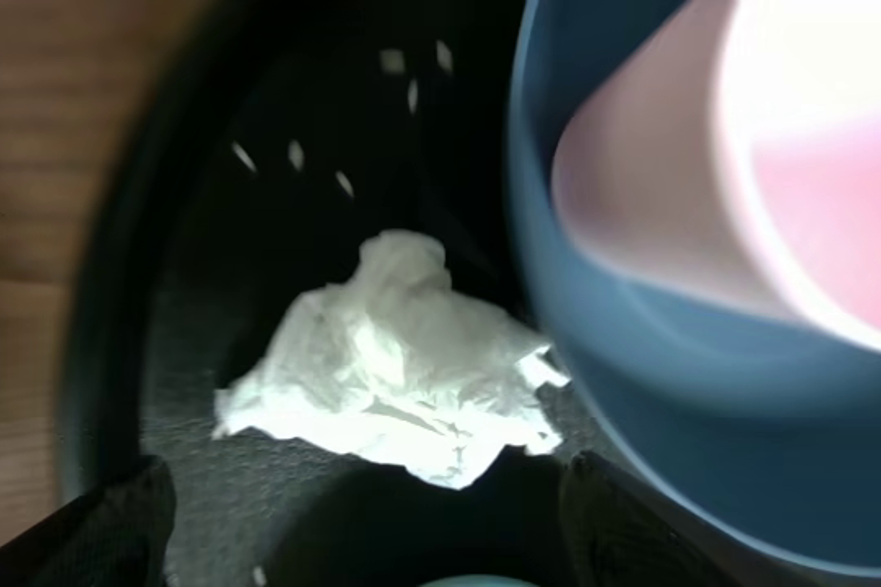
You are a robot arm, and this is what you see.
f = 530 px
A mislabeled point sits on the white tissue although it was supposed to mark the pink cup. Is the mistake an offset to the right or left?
Left

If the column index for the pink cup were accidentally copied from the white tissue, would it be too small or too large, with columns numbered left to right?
Too small

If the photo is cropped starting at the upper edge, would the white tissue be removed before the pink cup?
No

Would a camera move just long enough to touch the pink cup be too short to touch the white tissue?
Yes

